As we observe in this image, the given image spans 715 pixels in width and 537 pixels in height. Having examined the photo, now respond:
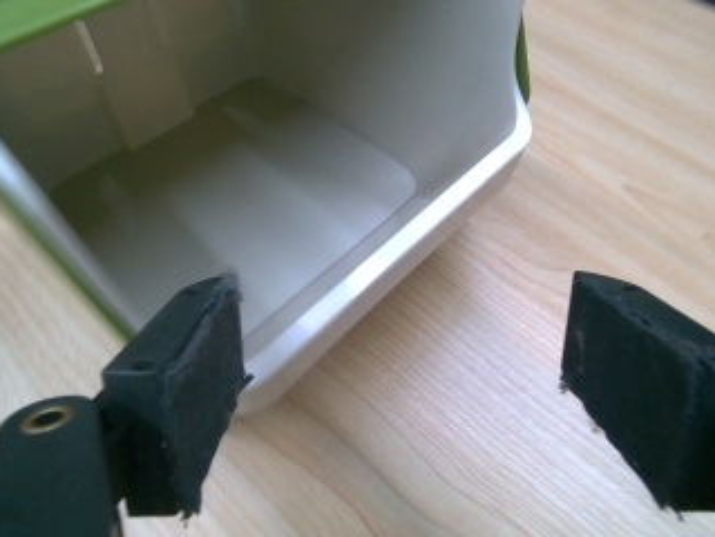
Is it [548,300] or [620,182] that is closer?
[548,300]

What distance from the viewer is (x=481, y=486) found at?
0.156 metres

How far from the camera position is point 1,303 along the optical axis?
0.188 metres

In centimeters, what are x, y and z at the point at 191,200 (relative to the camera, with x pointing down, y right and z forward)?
(-3.0, -7.4, 21.6)

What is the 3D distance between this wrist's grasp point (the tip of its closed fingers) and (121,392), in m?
0.065

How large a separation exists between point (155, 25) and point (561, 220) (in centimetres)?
19.5

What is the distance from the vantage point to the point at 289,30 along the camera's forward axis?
0.231 metres

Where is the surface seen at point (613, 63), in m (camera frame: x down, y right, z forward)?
(-0.118, 0.147, 0.276)

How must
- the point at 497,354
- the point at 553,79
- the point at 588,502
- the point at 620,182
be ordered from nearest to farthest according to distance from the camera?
1. the point at 588,502
2. the point at 497,354
3. the point at 620,182
4. the point at 553,79

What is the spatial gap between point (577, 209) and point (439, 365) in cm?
10.2

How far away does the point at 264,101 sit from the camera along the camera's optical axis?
0.251 metres

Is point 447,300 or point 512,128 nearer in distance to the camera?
point 512,128

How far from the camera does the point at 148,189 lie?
219mm

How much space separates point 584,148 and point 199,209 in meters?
0.187

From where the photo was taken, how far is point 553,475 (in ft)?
0.520

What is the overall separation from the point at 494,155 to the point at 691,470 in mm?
114

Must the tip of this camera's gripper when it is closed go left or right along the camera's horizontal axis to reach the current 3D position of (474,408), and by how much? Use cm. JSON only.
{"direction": "right", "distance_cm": 3.1}

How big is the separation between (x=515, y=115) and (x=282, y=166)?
10.8cm

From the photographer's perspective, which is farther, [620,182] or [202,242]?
[620,182]

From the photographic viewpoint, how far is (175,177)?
0.223 m

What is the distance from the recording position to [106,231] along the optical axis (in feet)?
0.677

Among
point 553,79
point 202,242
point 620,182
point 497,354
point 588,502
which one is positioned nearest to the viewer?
point 588,502

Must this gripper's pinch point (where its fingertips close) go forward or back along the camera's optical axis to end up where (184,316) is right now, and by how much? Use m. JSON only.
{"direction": "back", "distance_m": 0.036}

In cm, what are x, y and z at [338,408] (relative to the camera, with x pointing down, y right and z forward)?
(4.9, -0.7, 16.9)

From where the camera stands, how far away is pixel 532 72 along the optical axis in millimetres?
272

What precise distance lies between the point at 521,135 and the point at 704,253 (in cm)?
11.0

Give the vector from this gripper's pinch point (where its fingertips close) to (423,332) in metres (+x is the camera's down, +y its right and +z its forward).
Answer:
(0.018, 0.015, 0.073)
